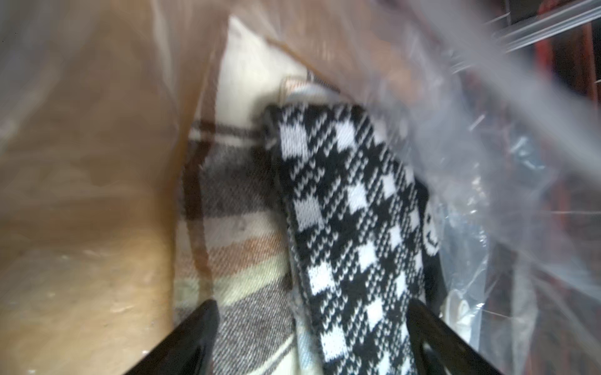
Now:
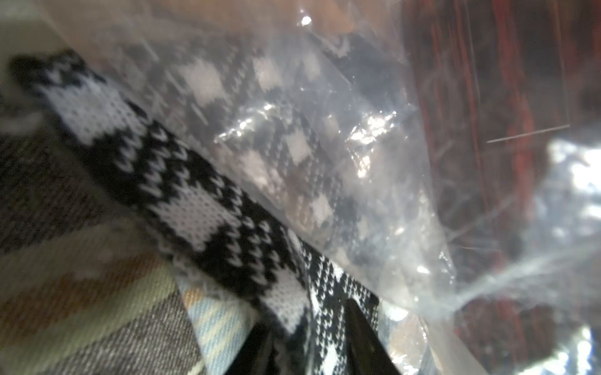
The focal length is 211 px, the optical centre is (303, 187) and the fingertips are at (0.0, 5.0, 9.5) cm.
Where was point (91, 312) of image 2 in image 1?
[255, 270]
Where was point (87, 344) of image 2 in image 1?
[250, 293]
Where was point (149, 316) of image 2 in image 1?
[275, 285]
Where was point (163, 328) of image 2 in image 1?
[279, 298]
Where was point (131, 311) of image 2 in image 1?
[269, 277]
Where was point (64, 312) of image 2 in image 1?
[246, 264]
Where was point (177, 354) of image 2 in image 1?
[283, 322]
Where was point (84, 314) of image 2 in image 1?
[253, 270]
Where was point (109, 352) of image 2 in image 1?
[255, 304]
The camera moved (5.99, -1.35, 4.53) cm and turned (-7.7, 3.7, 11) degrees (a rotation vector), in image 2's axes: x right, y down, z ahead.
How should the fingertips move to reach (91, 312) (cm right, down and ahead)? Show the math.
Match in image 1: (255, 270)
Lens distortion: small
With the camera's turn undone = (255, 270) rotated by (7.7, -3.7, -11) degrees = (257, 248)
Disparity in x = 257 - 91 = 166 px
Pixels from centre = 257 - 303 = -46 px
Depth = (focal length × move right - pixels from centre × move ahead) / disparity = (211 × 5.99 - (-46) × 4.53) / 166 = (1263.89 - (-208.38)) / 166 = 1472.27 / 166 = 8.9 cm
Right of the camera ≈ -9.0 cm
Down from the camera ≈ 5.0 cm
Offset = (right, down, depth) - fingertips = (-9.0, 5.0, 8.9) - (0.0, 5.0, 9.5) = (-9.0, 0.0, -0.6) cm
If I closed now, would that point be between the fingertips? no
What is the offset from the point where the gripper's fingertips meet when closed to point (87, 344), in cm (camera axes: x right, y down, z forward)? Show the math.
Match in image 1: (250, 293)
Lens distortion: small
With the camera's turn undone = (250, 293) rotated by (7.7, -3.7, -11) degrees = (257, 270)
Disparity in x = 257 - 87 = 170 px
Pixels from centre = 257 - 303 = -46 px
Depth = (focal length × move right - pixels from centre × move ahead) / disparity = (211 × 5.99 - (-46) × 4.53) / 170 = (1263.89 - (-208.38)) / 170 = 1472.27 / 170 = 8.7 cm
Right of the camera ≈ -9.0 cm
Down from the camera ≈ 6.1 cm
Offset = (right, down, depth) - fingertips = (-9.0, 6.1, 8.7) - (0.0, 5.0, 9.5) = (-9.0, 1.1, -0.8) cm
If I closed now, would that point be between the fingertips? no
